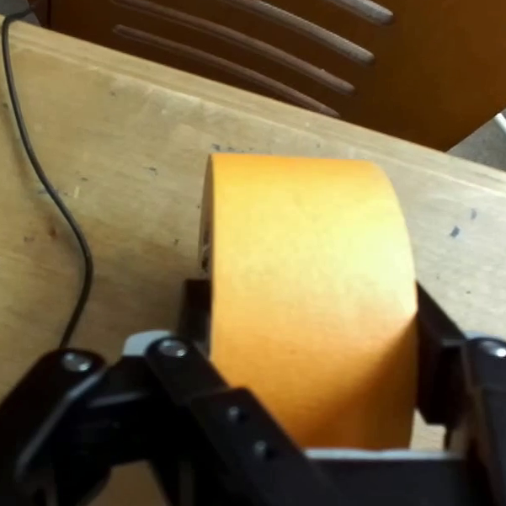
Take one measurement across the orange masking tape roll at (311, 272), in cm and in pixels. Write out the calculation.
Real span ≈ 4.9 cm
Edges: (210, 301), (416, 301)
Span in pixels = 416 − 210 = 206 px
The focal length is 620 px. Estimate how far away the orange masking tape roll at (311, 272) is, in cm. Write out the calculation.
Depth = focal length × real span ÷ span in pixels = 620 × 4.9 ÷ 206 = 14.7 cm
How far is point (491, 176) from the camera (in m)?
0.272
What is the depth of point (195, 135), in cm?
26.9
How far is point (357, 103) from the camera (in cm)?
47.4
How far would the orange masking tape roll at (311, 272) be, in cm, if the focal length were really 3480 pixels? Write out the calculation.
Depth = focal length × real span ÷ span in pixels = 3480 × 4.9 ÷ 206 = 82.8 cm
